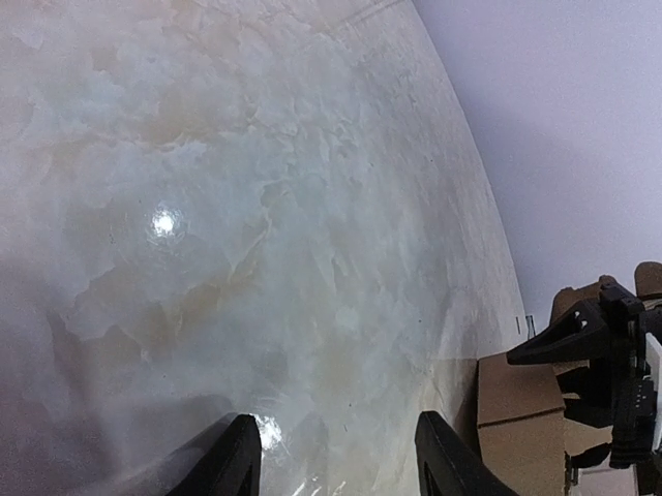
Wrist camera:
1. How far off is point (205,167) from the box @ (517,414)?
237 millimeters
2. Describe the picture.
A tilted view shows a glossy, marble-patterned floor beside a plain pale wall, with a brown box-like object and black equipment at the lower right and two dark gripper fingers at the bottom.
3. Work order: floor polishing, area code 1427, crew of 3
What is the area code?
Area code 1427
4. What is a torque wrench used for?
It is used to tighten a bolt or nut to a set torque.
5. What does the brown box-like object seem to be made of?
It seems to be made of cardboard.
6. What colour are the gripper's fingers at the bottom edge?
The gripper's fingers are black.
